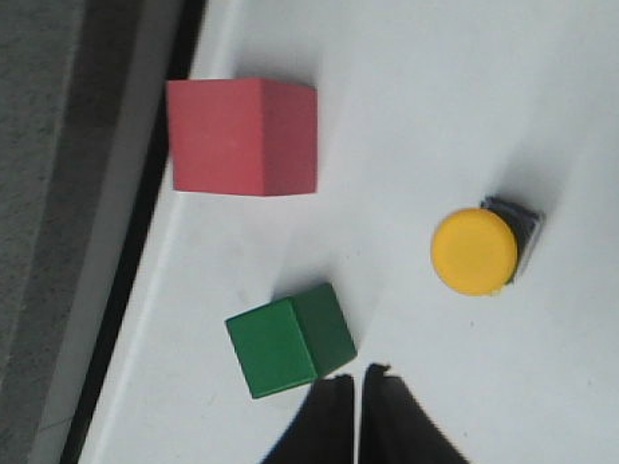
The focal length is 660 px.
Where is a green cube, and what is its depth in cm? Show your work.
Location: (290, 339)
Edges: (239, 361), (344, 322)
Apparent size = sqrt((344 - 239)^2 + (361 - 322)^2) = 112 px
Actual size: about 6.5 cm
Distance = focal length * actual size / apparent size = 660 * 6.5 / 112 = 38.3 cm
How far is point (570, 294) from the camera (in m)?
0.339
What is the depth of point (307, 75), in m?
0.385
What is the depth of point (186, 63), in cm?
41.0
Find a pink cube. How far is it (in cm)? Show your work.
Location: (245, 132)
Edges: (170, 136), (316, 136)
Apparent size = 316 - 170 = 146 px
Actual size: about 8.1 cm
Distance = focal length * actual size / apparent size = 660 * 8.1 / 146 = 36.6 cm
